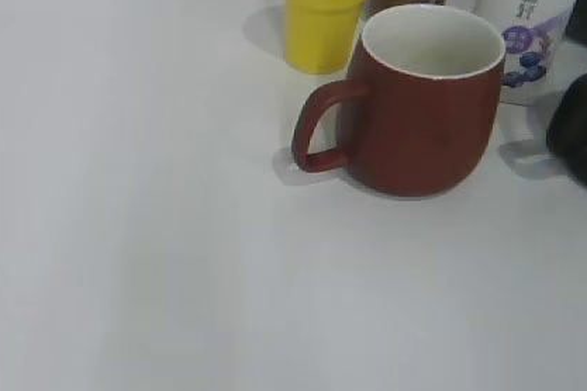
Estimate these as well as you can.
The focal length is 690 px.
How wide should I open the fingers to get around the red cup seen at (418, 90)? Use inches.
3.3

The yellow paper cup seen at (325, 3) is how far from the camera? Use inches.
18.3

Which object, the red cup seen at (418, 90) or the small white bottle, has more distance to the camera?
small white bottle

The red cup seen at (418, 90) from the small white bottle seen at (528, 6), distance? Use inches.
5.1

